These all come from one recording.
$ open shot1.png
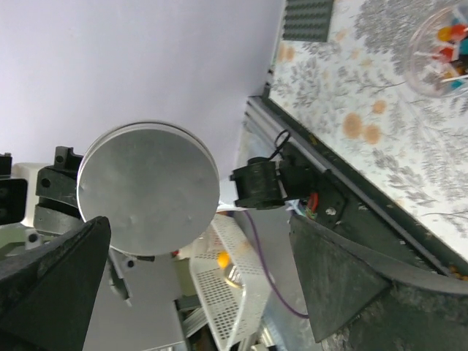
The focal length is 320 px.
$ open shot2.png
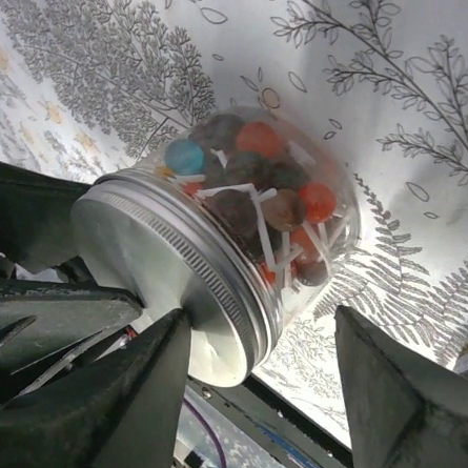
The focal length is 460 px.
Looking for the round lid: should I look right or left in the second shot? left
